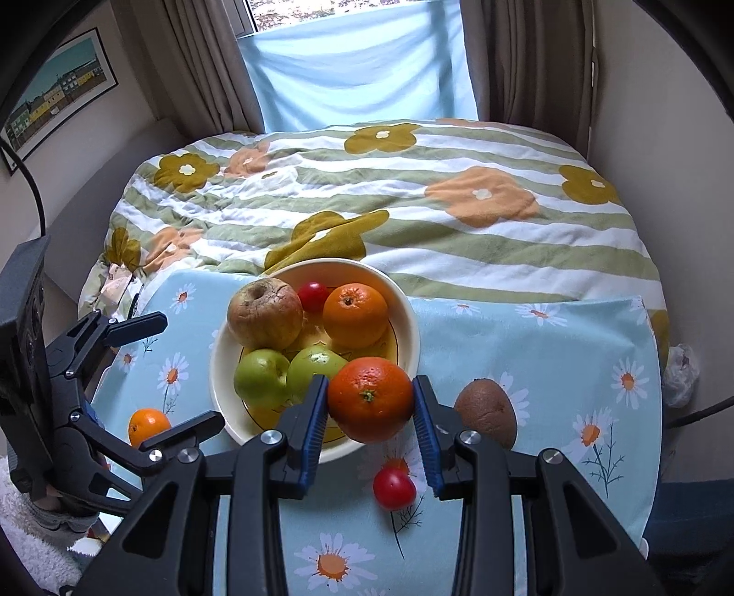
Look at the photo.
**Question:** If a card slides sideways across the lens and the glossy round orange at 370,394 is still visible after the brown oval kiwi is hidden, which side did the card come from, right or left?
**Answer:** Right

**Question:** If the robot clears objects from left to right in the image, which does it pick first, the glossy round orange at 370,394 or the brown oval kiwi?
**Answer:** The glossy round orange

